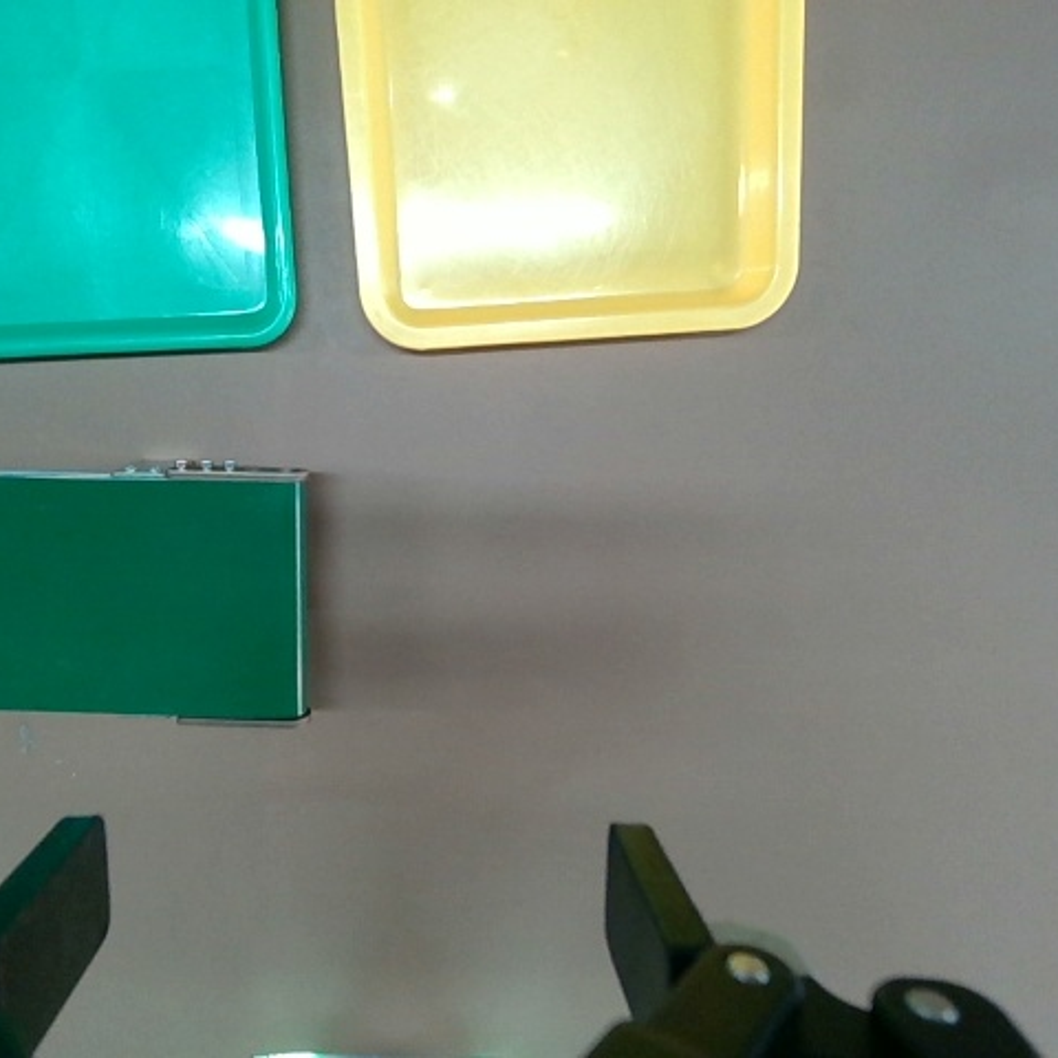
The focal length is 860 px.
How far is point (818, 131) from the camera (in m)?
0.516
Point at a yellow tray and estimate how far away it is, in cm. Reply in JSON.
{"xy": [576, 166], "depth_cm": 52.3}
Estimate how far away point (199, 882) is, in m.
0.632
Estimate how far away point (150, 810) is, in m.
0.620
